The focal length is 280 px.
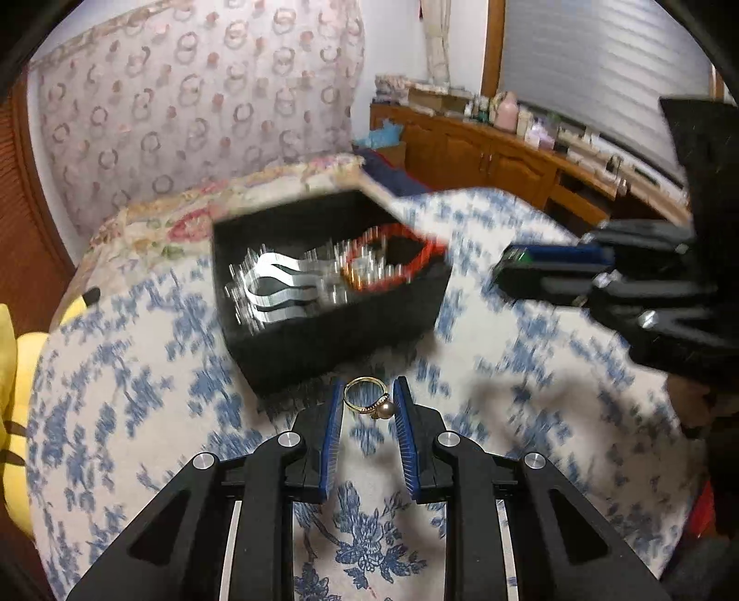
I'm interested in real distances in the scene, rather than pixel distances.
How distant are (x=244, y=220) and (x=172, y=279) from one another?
10.5cm

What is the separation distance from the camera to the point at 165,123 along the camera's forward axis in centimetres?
111.7

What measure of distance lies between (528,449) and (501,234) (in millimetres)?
245

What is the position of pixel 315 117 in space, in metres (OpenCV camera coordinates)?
(-0.379, -1.397, 1.638)

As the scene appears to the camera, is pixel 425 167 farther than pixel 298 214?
Yes

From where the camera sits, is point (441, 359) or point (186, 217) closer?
point (441, 359)

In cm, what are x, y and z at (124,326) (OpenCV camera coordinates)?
(-22.0, 1.0, 18.5)

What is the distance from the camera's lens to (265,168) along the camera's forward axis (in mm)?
1751

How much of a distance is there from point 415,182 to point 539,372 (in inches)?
42.48

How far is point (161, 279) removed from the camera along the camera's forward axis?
0.225 metres

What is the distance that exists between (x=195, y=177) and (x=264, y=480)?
6.800 feet

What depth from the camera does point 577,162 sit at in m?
1.000

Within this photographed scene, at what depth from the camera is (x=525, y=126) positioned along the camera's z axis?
3.641 ft

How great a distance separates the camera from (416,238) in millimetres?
175

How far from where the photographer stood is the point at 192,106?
1149mm

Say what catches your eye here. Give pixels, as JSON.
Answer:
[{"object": "pearl", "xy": [370, 400]}]

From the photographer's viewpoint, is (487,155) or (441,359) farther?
(487,155)

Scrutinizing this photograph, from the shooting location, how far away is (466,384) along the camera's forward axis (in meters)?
0.169
